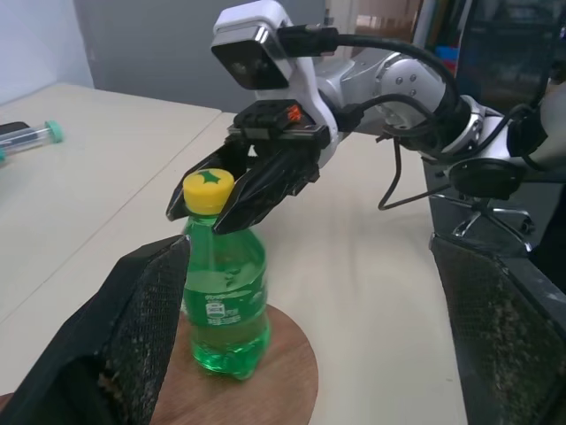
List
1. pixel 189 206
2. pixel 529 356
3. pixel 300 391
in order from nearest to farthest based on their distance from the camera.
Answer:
pixel 529 356 → pixel 189 206 → pixel 300 391

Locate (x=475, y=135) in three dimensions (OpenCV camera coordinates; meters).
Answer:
(0.179, -0.072, 0.320)

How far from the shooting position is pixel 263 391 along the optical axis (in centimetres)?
25.4

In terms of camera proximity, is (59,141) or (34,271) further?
(59,141)

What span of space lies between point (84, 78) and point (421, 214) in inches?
31.42

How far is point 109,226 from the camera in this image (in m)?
0.402

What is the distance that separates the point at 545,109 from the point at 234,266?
29.8 cm

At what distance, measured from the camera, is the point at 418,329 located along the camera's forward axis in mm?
315

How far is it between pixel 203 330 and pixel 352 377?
128mm

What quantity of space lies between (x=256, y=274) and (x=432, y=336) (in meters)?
0.193

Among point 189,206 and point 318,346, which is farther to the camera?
point 318,346

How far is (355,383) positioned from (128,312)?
0.831ft

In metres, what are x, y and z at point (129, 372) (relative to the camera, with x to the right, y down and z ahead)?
(-0.027, 0.029, 0.062)

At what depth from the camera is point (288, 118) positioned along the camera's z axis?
0.237 metres

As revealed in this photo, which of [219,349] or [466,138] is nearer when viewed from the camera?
[219,349]

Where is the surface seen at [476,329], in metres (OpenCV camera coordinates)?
(0.044, 0.027, 0.079)

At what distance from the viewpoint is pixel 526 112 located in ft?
1.035

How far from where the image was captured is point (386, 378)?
0.276 m

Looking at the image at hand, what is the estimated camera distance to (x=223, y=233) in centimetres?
19.1

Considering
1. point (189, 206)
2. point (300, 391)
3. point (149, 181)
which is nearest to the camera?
point (189, 206)

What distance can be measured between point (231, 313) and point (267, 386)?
79 mm

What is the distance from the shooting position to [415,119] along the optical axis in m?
0.311

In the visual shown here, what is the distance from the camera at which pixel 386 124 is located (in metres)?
0.334
